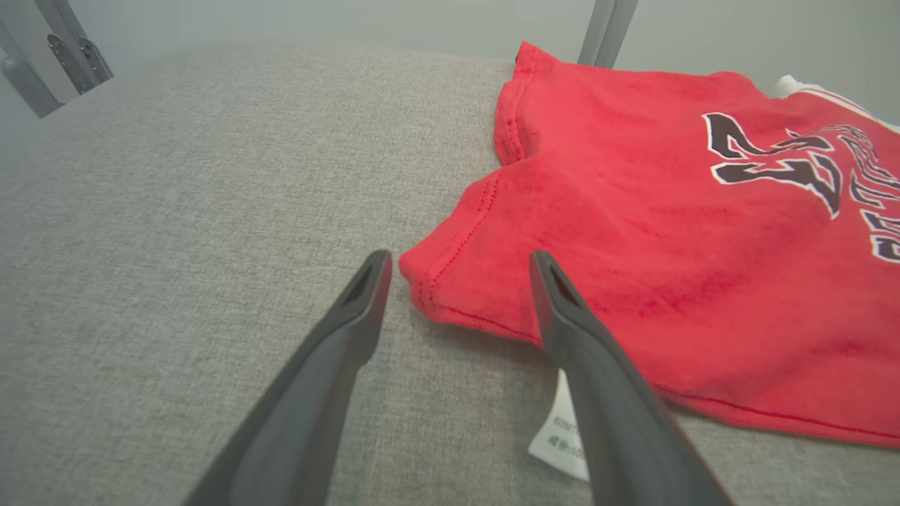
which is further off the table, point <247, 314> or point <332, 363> Point <332, 363>.
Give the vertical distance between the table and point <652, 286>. Approximately 1.5 cm.
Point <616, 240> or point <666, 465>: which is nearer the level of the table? Point <616, 240>.
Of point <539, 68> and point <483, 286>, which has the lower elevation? Point <539, 68>.
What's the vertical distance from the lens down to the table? Approximately 12.3 cm.
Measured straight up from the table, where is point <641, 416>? Approximately 6.0 cm.
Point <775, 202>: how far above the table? Approximately 2.3 cm.
